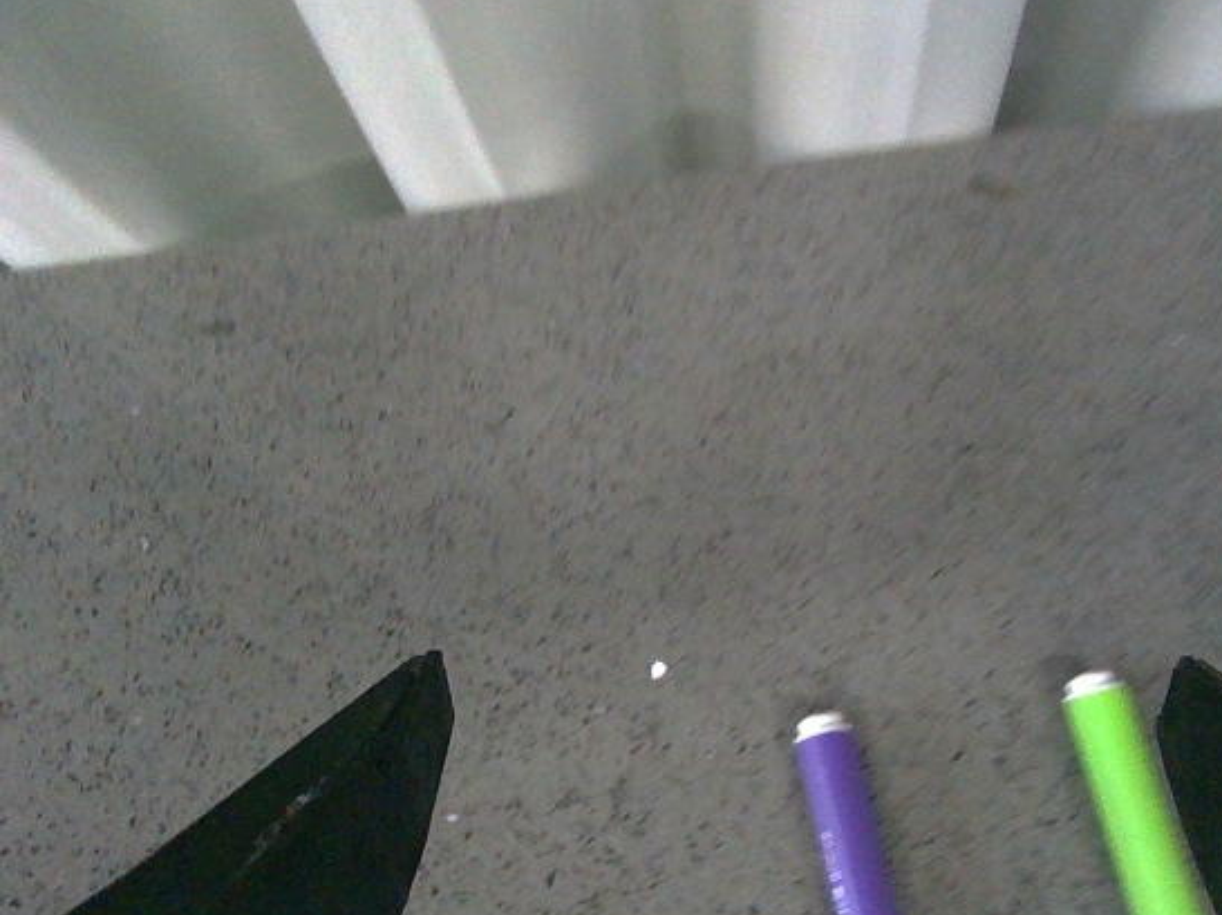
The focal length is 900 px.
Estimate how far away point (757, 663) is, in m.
0.254
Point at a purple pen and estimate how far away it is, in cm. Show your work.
Pixel: (829, 755)
Endpoints: (828, 881), (885, 867)
Size in the image = √((885 − 828)² + (881 − 867)²) = 59 px
Real size ≈ 1.4 cm
Depth = focal length × real size / size in the image = 900 × 1.4 / 59 = 21.4 cm
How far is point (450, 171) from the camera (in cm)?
32.5
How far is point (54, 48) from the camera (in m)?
0.284
